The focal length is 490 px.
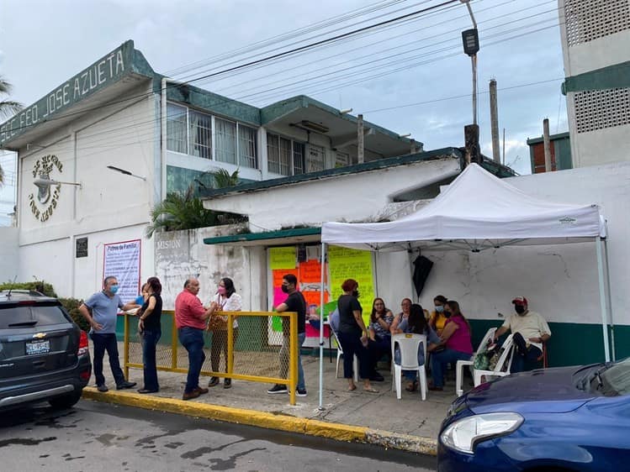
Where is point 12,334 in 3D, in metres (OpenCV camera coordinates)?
(-3.66, 1.20, 5.90)

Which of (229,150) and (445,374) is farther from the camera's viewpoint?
(229,150)

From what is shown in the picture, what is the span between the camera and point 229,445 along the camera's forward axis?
17.4ft

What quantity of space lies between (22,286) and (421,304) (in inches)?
548

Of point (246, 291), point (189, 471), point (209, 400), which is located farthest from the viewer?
point (246, 291)

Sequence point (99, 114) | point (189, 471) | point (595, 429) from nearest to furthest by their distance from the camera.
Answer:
point (595, 429) < point (189, 471) < point (99, 114)

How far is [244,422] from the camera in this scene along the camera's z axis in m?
6.13

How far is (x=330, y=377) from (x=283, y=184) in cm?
419

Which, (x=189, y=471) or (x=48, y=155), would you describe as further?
(x=48, y=155)

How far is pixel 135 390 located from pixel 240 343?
1.97 meters

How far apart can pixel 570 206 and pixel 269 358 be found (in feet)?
14.7

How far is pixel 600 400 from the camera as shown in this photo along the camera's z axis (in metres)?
2.94

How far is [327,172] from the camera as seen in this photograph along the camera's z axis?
9.66m

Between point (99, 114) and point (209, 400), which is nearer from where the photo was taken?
point (209, 400)

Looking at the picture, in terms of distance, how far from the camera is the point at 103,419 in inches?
253

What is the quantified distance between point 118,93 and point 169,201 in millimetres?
4112

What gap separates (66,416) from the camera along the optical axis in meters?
6.55

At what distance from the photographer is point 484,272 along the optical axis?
786 cm

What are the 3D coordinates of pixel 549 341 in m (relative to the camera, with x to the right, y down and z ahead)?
(3.50, 1.57, 7.28)

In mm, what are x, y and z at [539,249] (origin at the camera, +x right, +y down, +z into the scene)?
(3404, 210, 7397)

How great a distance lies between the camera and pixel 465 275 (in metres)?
8.05

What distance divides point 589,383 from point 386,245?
4.83 meters

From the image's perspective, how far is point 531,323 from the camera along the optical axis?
662 cm
